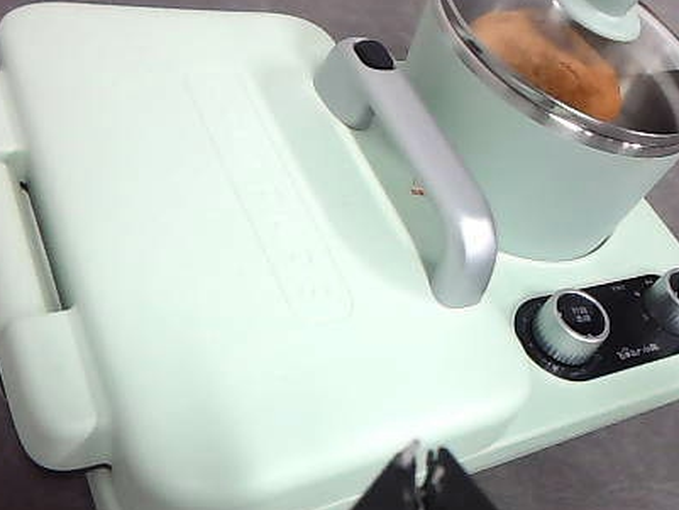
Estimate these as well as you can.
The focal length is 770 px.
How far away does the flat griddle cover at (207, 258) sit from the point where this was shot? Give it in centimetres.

30 cm, roughly.

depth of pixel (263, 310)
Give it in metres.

Close to 0.29 m.

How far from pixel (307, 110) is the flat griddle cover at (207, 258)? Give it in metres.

Approximately 0.11 m.

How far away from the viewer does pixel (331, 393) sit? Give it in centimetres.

It's about 28 cm away.

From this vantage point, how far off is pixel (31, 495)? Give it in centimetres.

The camera is 31 cm from pixel (31, 495).

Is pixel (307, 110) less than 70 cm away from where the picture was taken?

Yes

